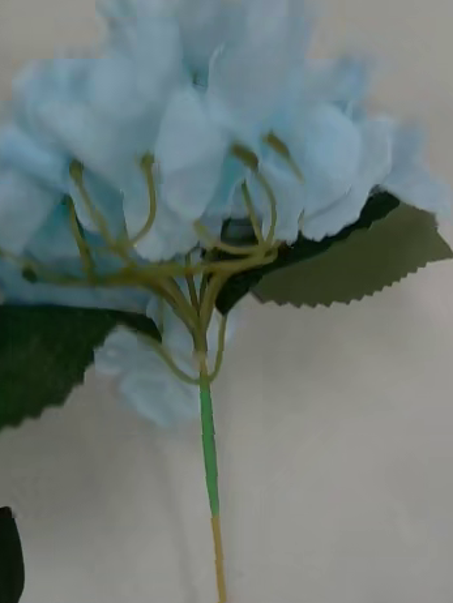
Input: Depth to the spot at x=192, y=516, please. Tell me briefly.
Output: The spot at x=192, y=516 sits 0.206 m from the camera.
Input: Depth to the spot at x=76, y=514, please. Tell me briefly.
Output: The spot at x=76, y=514 sits 0.207 m from the camera.
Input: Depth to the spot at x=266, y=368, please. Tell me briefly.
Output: The spot at x=266, y=368 sits 0.208 m from the camera.
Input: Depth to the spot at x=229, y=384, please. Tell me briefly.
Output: The spot at x=229, y=384 sits 0.208 m from the camera.
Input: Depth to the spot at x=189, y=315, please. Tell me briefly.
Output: The spot at x=189, y=315 sits 0.183 m from the camera.
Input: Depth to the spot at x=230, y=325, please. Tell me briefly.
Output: The spot at x=230, y=325 sits 0.208 m from the camera.
